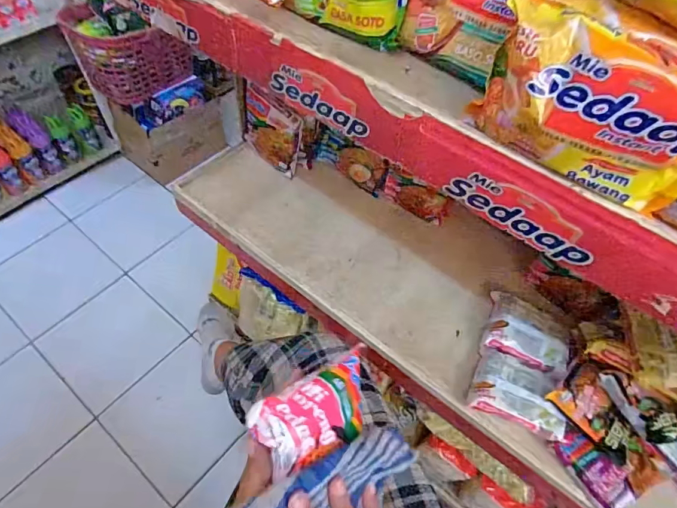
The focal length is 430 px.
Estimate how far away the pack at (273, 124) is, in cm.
82.8
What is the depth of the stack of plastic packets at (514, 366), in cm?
60.9
